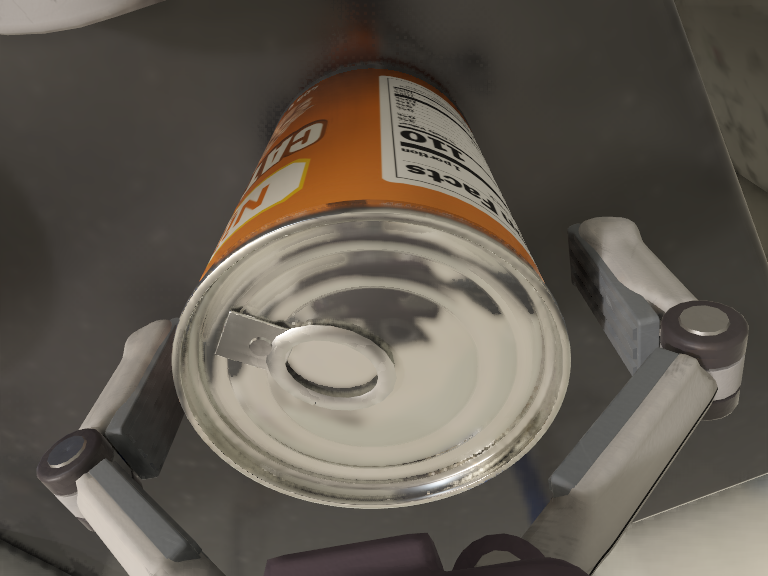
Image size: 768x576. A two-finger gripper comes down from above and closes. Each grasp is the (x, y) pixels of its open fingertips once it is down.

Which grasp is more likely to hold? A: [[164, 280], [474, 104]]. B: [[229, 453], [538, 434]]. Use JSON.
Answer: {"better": "A", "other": "slips"}

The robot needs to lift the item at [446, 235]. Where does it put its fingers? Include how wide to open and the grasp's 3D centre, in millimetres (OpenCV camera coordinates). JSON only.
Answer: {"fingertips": [[185, 295], [562, 294]], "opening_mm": 90, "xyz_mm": [-2, 2, 129]}

